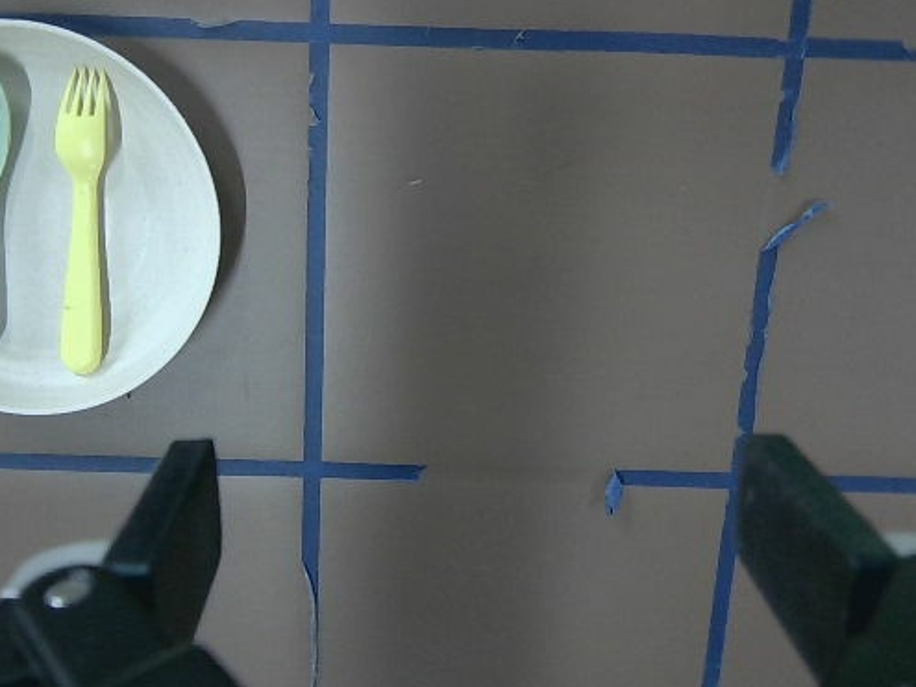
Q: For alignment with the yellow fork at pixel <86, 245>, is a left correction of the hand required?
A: Yes
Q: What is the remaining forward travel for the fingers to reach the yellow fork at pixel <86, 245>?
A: 11.0 inches
